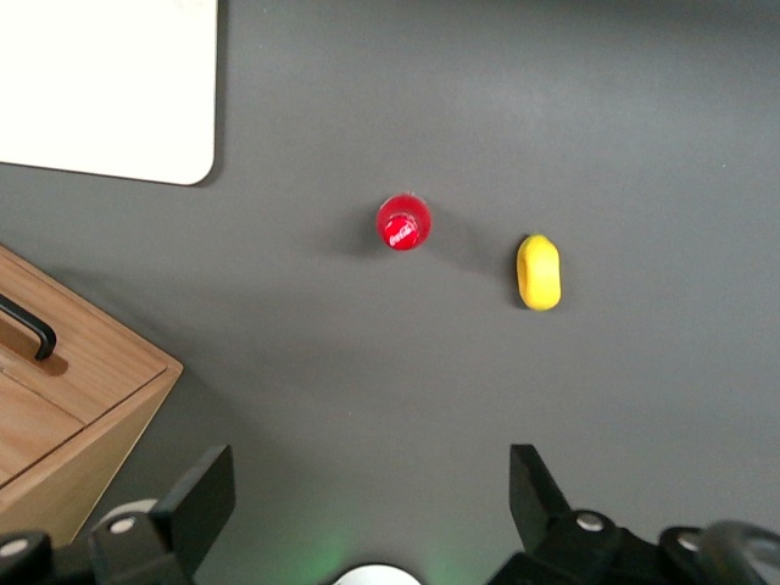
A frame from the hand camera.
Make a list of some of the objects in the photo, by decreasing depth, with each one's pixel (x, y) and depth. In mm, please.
white board: [121, 88]; 510 mm
yellow object: [538, 258]; 505 mm
wooden drawer box: [71, 417]; 427 mm
red bottle: [404, 222]; 366 mm

